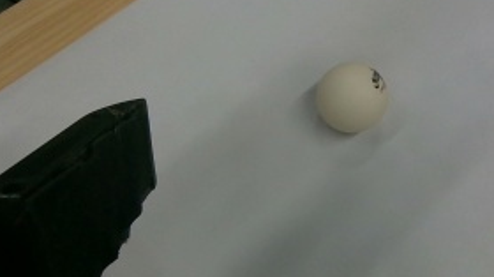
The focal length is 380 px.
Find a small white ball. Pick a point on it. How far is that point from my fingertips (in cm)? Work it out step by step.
Where the fingertips would meet: at (337, 126), depth: about 11.4 cm
Small white ball: at (353, 97), depth: about 20.2 cm
Forward = object depth - fingertip depth = 20.2 - 11.4 = 8.8 cm
Right of the fingertips: about 1.6 cm
Down from the fingertips: about -0.9 cm
Total distance = sqrt(forward^2 + right^2 + down^2) = sqrt(8.8^2 + 1.6^2 + (-0.9)^2) = 9.0 cm
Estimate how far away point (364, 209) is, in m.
0.210
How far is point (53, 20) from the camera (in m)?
0.317
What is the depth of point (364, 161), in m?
0.222
